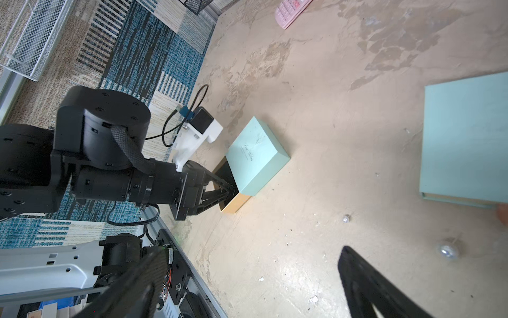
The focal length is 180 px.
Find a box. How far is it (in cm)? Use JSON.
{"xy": [256, 155], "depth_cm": 29.8}
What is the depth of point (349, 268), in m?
0.09
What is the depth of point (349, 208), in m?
0.21
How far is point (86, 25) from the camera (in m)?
0.51
